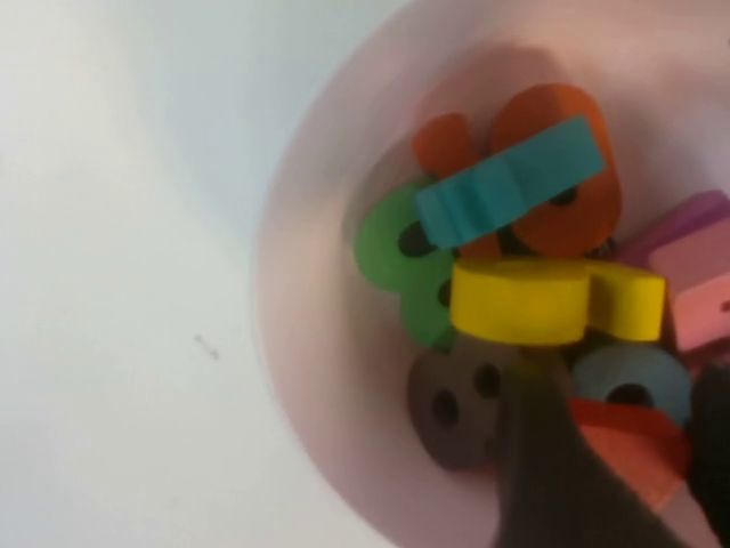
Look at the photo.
Input: From the surface at (244, 222), how far is the surface at (195, 362)?
Output: 1.7 inches
Input: So how far is the surface at (168, 325) from the surface at (213, 114)?
Output: 2.4 inches
Input: Camera distance of the surface at (168, 325)?
Output: 7.8 inches
Input: Which has the lower depth value, the surface at (428, 377) or the surface at (195, 362)?
Output: the surface at (428, 377)
Input: how far between the surface at (164, 354) and the surface at (428, 377)
Output: 3.1 inches
Input: Camera-to-surface at (282, 441) range?
Output: 7.8 inches
